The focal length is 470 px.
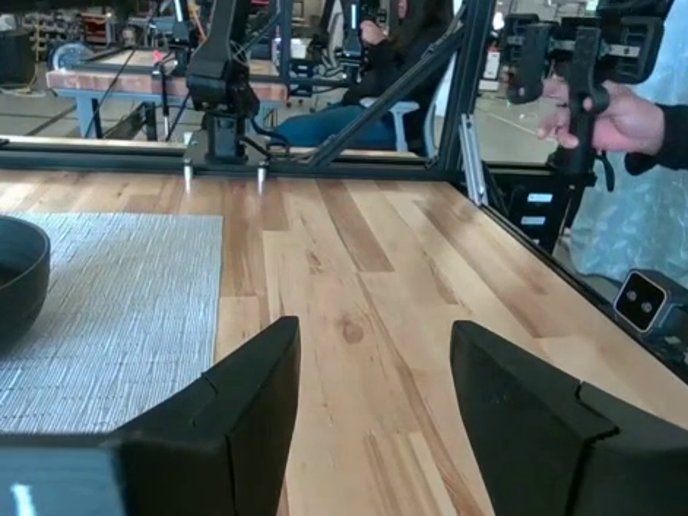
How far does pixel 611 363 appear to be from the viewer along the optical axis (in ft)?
1.327

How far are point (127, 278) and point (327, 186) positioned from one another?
14.98 inches

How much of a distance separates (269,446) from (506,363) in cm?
4.3

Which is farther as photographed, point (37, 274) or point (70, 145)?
point (70, 145)

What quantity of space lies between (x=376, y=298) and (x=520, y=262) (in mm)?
217

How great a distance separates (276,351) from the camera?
3.30 inches

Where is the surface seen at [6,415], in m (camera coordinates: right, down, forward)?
(-0.208, 0.097, 0.286)

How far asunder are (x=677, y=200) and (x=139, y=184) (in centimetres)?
224.0

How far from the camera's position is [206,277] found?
1.521ft

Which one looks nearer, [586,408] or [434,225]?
[586,408]

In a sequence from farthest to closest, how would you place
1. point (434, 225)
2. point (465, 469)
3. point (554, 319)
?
point (434, 225), point (554, 319), point (465, 469)

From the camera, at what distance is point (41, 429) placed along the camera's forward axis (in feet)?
0.922

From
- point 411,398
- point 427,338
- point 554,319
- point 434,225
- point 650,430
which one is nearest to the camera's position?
point 650,430

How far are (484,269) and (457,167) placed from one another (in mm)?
319

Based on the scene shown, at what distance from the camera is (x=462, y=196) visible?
775 millimetres

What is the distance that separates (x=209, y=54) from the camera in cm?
65.8

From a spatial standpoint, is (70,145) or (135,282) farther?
(70,145)

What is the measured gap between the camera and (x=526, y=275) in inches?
21.30

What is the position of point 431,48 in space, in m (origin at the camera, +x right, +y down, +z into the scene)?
(0.137, -0.327, 0.739)

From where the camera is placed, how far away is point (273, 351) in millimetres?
84

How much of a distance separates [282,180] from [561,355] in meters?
0.502

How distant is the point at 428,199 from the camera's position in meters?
0.750

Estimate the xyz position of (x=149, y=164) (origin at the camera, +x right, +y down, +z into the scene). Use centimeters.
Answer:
(-30.2, -14.5, 73.1)
